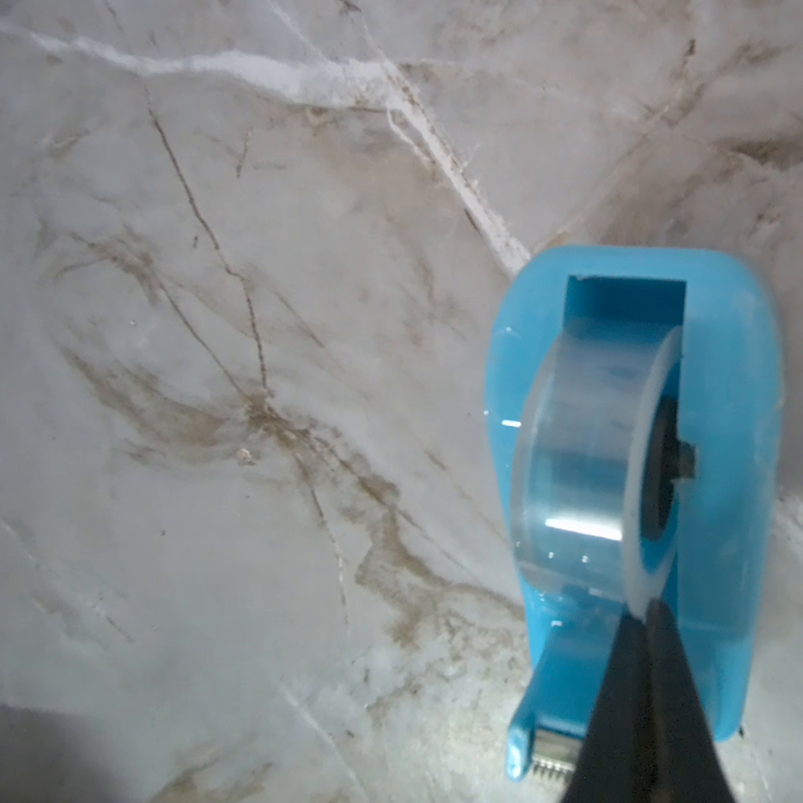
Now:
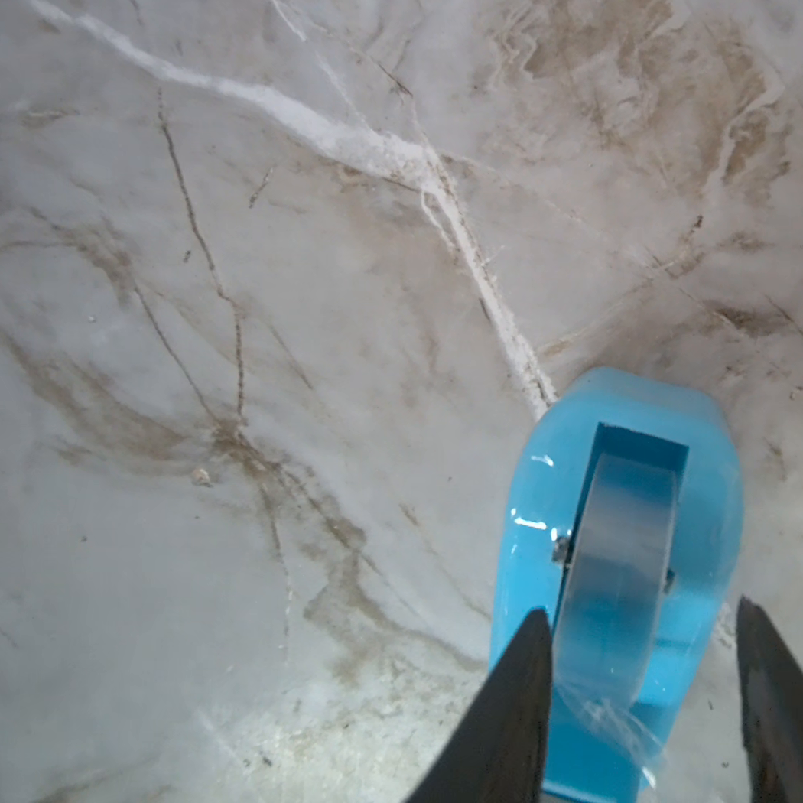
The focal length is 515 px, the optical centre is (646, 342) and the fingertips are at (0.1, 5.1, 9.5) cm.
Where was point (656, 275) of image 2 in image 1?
[652, 127]
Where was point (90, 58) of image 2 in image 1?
[88, 77]
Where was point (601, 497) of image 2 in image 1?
[565, 355]
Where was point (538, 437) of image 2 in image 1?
[502, 311]
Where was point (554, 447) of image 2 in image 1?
[519, 316]
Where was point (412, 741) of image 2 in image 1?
[481, 703]
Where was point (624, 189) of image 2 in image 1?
[597, 37]
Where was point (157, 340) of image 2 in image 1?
[186, 330]
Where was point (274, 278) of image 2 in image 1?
[271, 242]
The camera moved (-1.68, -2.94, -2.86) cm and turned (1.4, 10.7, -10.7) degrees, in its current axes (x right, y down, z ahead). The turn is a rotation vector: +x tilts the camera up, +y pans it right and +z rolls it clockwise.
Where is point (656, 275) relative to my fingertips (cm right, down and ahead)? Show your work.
Match in image 1: (652, 127)
Lens distortion: small
Without the rotation = (652, 127) rotated by (-1.4, -10.7, 10.7) degrees = (595, 136)
Disparity in y = 136 - 275 = -139 px
Pixels from centre = 136 - 342 = -206 px
Depth = (focal length * move down - pixels from centre * move ahead) / disparity = (515 * (-2.94) - (-206) * (-2.86)) / (-139) = (-1514.1 - 589.16) / (-139) = -2103.26 / (-139) = 15.1 cm
Right of the camera: about 0.3 cm
Down from the camera: about -1.8 cm
From the fingertips = (right, down, depth) - fingertips = (0.3, -1.8, 15.1) - (0.1, 5.1, 9.5) = (0.2, -6.9, 5.6) cm
Between the fingers? no
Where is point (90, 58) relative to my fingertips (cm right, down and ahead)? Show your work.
Match in image 1: (88, 77)
Lens distortion: small
Without the rotation = (88, 77) rotated by (-1.4, -10.7, 10.7) degrees = (-82, -106)
Disparity in x = -82 - 90 = -172 px
Pixels from centre = -82 - 646 = -728 px
Depth = (focal length * move right - pixels from centre * move ahead) / disparity = (515 * (-1.68) - (-728) * (-2.86)) / (-172) = (-865.2 - 2082.08) / (-172) = -2947.28 / (-172) = 17.1 cm
Right of the camera: about -18.5 cm
Down from the camera: about -8.8 cm
From the fingertips = (right, down, depth) - fingertips = (-18.5, -8.8, 17.1) - (0.1, 5.1, 9.5) = (-18.6, -13.9, 7.6) cm
Between the fingers? no
